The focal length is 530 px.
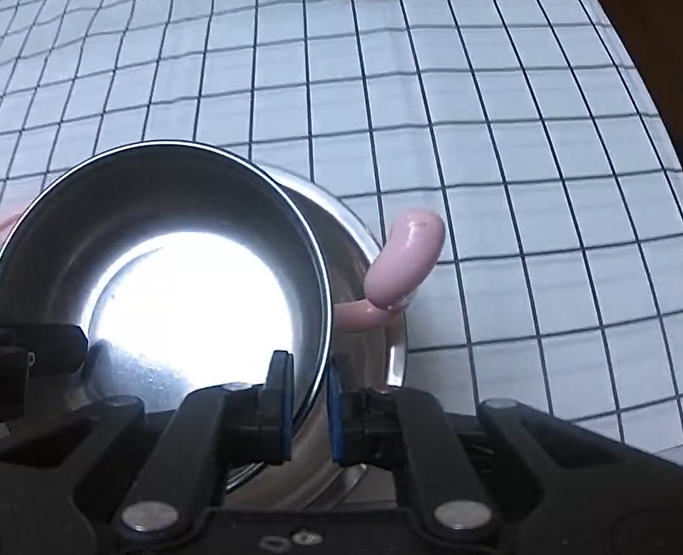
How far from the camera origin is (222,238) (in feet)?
0.62

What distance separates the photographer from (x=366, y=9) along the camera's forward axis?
0.38 m

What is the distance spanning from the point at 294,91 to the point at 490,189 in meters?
0.15

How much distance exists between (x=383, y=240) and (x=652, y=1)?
1.82m

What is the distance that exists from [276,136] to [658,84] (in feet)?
4.75

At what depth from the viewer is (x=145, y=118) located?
35.2 cm

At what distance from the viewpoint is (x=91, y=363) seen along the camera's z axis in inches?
7.16

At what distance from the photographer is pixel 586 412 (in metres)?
0.25

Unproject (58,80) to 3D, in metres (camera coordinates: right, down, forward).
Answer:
(-0.239, -0.164, 0.380)

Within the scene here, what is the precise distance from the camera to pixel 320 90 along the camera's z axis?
1.146ft

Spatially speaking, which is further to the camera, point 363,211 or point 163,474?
point 363,211

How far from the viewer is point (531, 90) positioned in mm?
339

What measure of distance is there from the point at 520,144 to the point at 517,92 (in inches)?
1.85

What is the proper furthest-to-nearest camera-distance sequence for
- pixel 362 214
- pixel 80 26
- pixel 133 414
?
pixel 80 26 > pixel 362 214 > pixel 133 414

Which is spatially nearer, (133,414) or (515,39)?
(133,414)

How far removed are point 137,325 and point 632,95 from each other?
0.36 m

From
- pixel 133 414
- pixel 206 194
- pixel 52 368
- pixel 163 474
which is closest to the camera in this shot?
pixel 163 474

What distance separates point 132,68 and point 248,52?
0.10 m

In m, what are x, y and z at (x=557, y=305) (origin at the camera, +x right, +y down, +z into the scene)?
(0.120, 0.017, 0.278)

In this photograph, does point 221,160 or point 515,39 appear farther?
point 515,39

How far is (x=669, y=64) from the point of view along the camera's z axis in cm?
132.0

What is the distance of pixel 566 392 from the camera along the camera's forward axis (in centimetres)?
25.9

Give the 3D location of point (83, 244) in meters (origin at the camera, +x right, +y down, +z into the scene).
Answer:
(-0.096, -0.011, 0.181)
